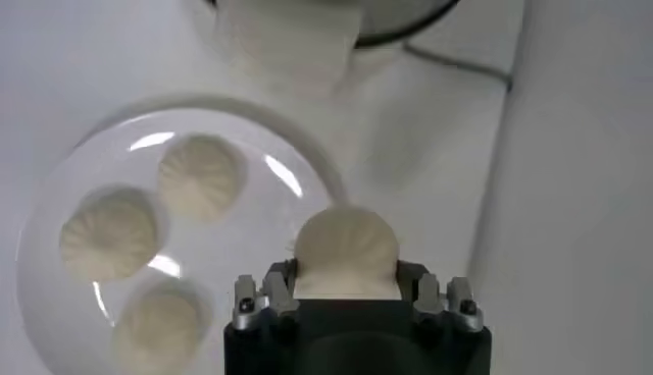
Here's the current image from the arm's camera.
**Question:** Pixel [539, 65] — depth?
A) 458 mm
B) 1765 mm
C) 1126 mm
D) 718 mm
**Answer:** A) 458 mm

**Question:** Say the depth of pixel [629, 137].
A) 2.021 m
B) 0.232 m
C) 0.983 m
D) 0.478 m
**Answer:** D) 0.478 m

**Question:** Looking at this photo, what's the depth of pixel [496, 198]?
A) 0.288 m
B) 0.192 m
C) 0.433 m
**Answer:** C) 0.433 m

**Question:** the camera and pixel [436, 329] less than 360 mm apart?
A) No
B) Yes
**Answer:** B) Yes

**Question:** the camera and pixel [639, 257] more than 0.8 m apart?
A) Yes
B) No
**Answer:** B) No

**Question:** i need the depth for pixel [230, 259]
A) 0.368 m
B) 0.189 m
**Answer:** A) 0.368 m

